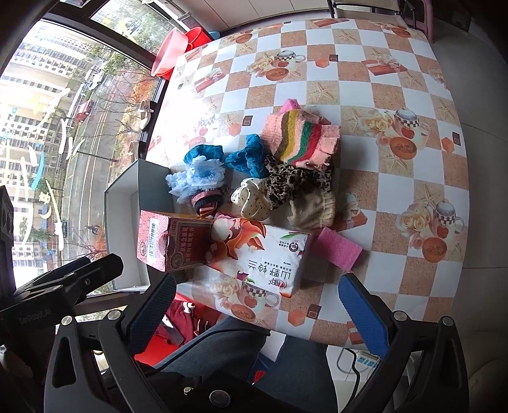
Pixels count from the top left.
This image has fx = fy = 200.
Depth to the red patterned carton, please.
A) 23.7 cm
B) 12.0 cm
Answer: A
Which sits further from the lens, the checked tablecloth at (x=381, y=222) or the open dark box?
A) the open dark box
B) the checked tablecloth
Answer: A
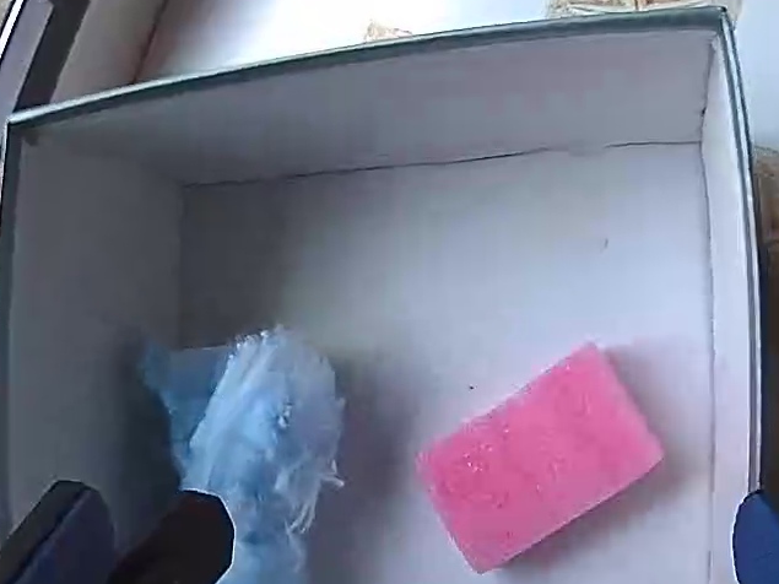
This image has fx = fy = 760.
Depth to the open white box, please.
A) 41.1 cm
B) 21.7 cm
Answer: B
